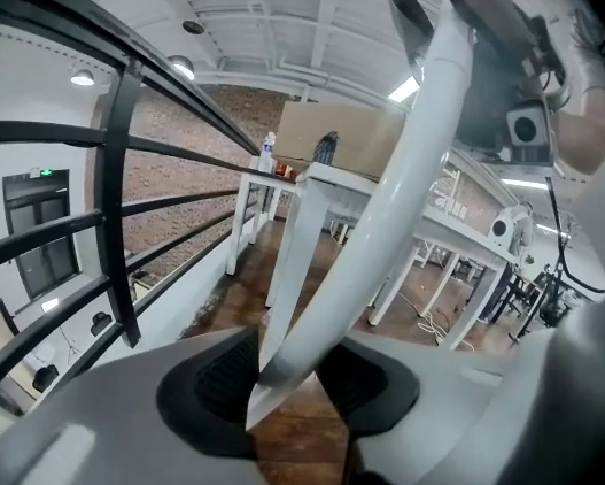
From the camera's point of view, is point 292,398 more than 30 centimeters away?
yes
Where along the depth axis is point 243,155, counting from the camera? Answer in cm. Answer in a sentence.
Point 243,155 lies at roughly 297.9 centimeters from the camera.
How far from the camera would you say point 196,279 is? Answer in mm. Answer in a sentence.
In this image, the depth of point 196,279 is roughly 852 millimeters.
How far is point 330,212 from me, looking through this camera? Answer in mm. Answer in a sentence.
Looking through the camera, point 330,212 is about 350 millimeters away.
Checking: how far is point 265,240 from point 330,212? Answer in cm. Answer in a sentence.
From point 265,240 to point 330,212 it is 185.9 centimeters.
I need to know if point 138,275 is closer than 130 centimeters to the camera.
no
